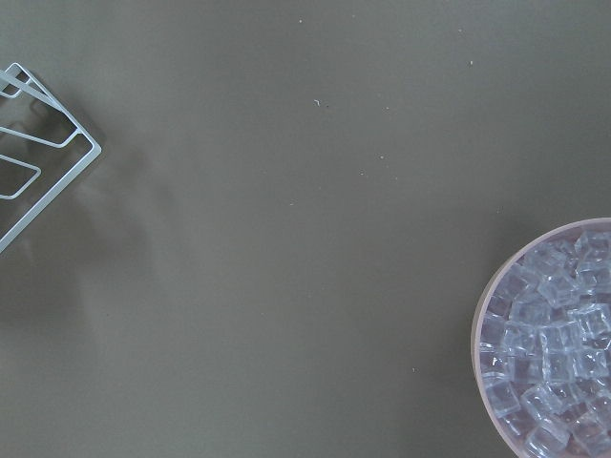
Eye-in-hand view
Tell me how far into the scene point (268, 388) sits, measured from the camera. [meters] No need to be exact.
0.42 meters.
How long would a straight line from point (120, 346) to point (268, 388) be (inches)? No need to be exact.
6 inches.
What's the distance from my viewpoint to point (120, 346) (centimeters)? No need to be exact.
44 centimeters.
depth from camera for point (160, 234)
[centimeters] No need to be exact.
44 centimeters.
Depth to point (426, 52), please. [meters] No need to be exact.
0.44 meters.
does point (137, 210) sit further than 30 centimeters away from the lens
Yes.
